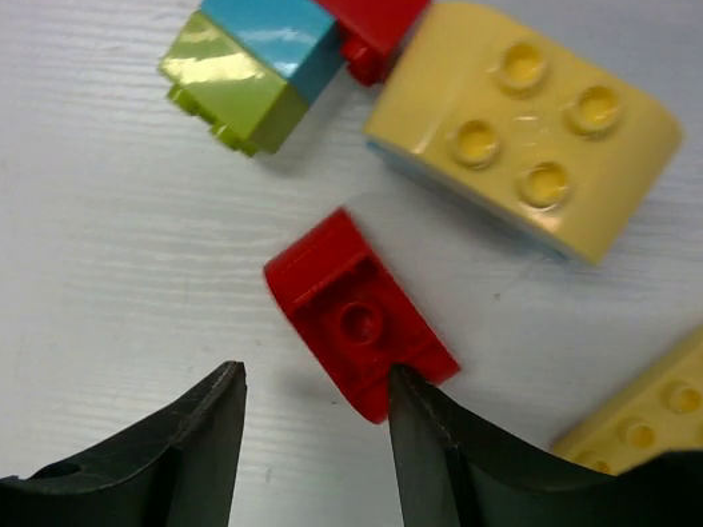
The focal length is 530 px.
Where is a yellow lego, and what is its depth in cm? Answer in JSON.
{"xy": [530, 130], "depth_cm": 10.1}
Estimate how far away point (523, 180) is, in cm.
10.1
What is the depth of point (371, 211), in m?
0.164
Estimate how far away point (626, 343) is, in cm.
15.8
